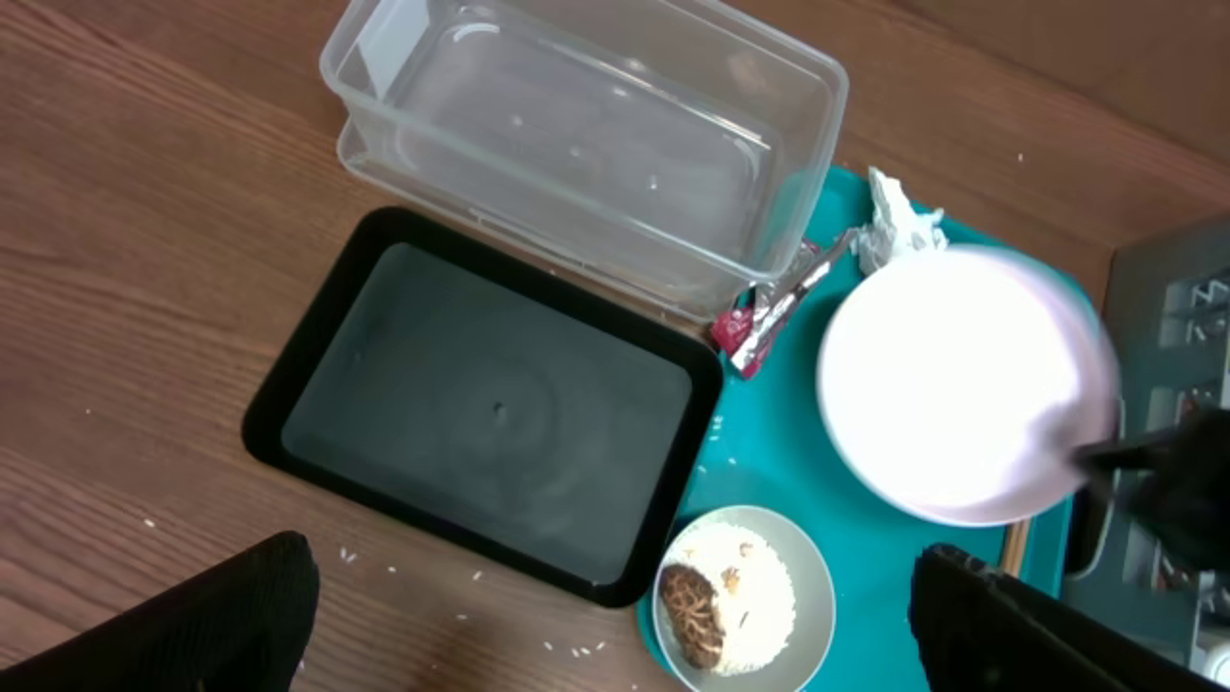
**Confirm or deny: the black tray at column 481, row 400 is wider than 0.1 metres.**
Yes

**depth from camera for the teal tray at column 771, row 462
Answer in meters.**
0.461 metres

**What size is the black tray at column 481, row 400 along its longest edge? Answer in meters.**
0.285 metres

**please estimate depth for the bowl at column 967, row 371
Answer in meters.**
0.487 metres

